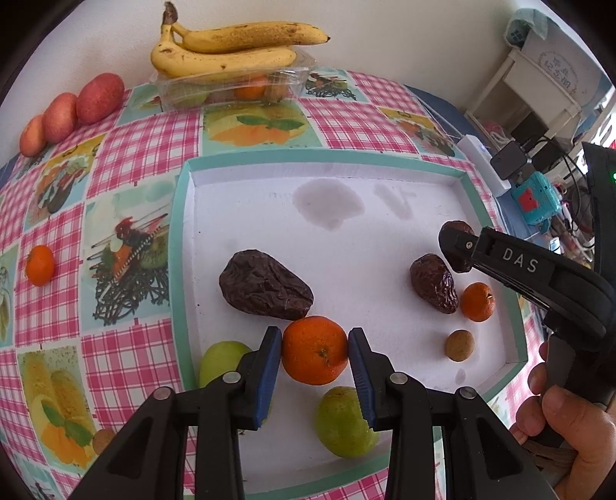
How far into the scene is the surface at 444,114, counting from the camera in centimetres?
34.2 cm

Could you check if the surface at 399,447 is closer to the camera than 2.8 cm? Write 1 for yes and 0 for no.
0

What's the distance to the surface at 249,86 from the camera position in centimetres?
18.2 cm

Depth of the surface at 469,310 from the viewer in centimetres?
16.8 cm

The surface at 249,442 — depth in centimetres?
11.4 cm

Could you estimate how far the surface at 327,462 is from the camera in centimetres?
12.0 cm

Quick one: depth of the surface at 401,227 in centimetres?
19.2 cm

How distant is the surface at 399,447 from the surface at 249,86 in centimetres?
28.5 cm

